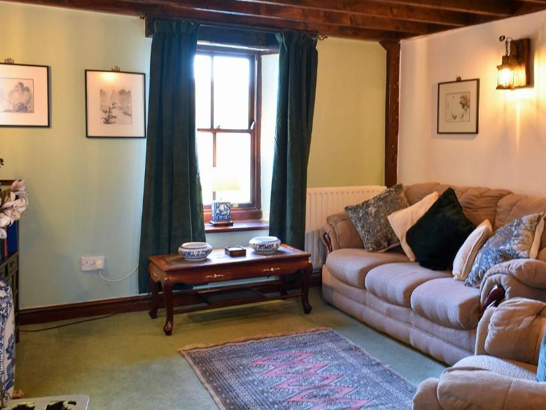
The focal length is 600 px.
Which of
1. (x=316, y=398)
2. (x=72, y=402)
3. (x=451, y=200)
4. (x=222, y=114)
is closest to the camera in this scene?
(x=72, y=402)

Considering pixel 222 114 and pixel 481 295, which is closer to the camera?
pixel 481 295

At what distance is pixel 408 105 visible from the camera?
5564 millimetres

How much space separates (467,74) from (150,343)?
3272 mm

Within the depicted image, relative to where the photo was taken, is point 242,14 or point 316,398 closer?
point 316,398

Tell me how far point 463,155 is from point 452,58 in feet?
2.72

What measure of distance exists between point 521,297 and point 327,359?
1.23 m

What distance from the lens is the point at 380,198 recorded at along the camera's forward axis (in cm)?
488

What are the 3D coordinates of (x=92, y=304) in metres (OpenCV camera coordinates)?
(-1.39, 0.77, 4.59)

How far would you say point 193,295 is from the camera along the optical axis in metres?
4.83

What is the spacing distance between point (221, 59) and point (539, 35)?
249cm

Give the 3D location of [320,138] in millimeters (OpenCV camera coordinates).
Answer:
(430, -606, 5422)

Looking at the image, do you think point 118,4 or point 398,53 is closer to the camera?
point 118,4

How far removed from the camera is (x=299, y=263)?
14.9 ft

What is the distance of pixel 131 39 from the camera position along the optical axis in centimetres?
459

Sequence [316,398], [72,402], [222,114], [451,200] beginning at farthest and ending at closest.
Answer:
[222,114], [451,200], [316,398], [72,402]

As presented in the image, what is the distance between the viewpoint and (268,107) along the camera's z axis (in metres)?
5.25

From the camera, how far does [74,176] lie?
4.50 metres

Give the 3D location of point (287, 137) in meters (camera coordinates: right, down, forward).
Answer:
(0.12, -0.57, 5.06)

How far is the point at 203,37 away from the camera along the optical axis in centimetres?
481

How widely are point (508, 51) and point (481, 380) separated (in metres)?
3.29

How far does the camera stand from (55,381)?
3.38 meters

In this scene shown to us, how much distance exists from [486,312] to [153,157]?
2.71m
